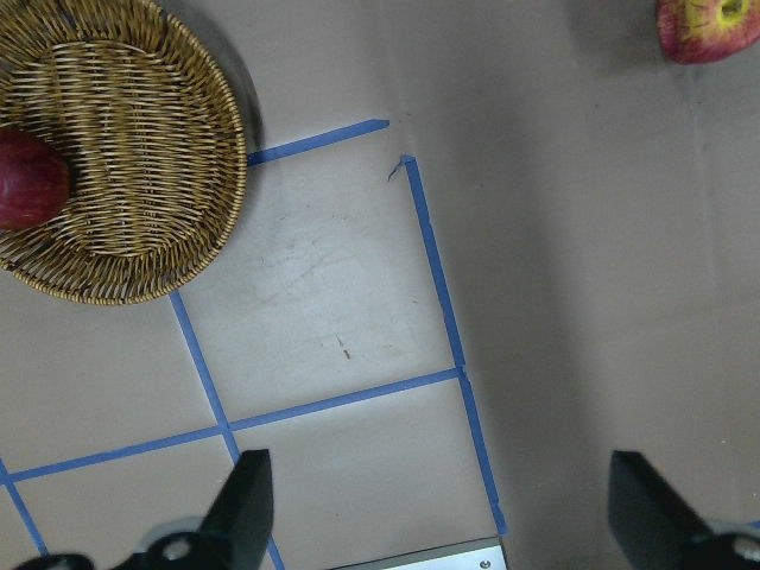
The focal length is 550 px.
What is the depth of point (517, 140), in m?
0.46
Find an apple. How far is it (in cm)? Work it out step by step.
Location: (32, 171)
Edge pixels: (35, 137), (35, 226)
Size in pixels = 226 − 137 = 89 px
Physical size ≈ 6.8 cm
Distance from the camera = focal length × physical size ÷ size in pixels = 550 × 6.8 ÷ 89 = 42.0 cm
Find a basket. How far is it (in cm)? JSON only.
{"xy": [109, 80], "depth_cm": 44.3}
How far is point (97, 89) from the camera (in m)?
0.45
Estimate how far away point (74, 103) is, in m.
0.45
